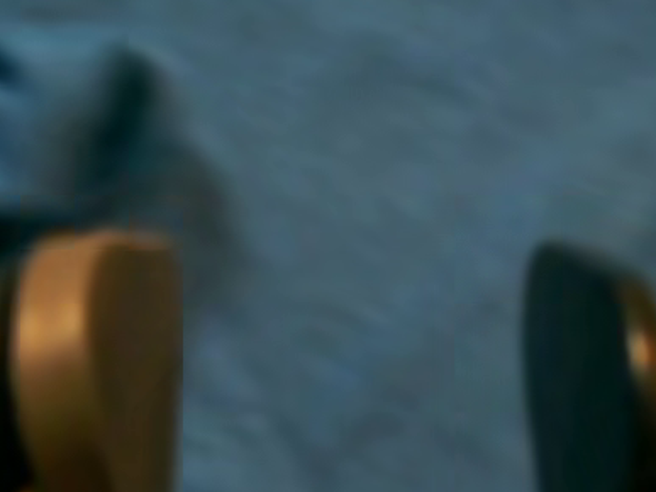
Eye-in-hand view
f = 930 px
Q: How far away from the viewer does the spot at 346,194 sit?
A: 21.4 centimetres
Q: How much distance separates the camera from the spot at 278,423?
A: 19.8 centimetres
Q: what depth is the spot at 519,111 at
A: 22.7 centimetres
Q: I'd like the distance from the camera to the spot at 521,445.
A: 20.7 centimetres
